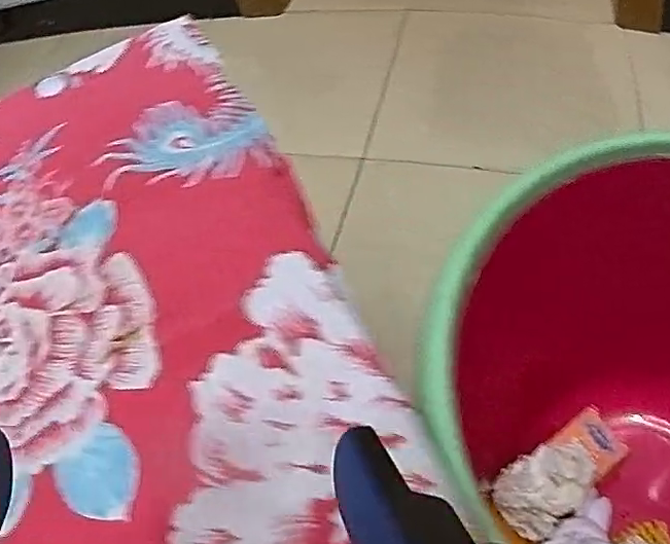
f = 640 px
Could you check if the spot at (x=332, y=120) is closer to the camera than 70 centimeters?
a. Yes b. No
b.
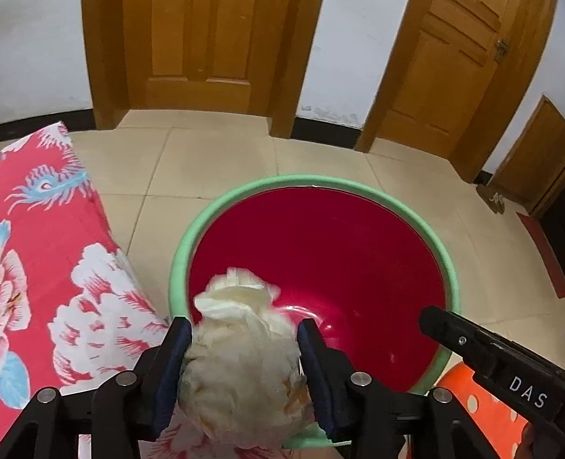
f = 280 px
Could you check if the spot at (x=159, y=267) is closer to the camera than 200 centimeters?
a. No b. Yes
b.
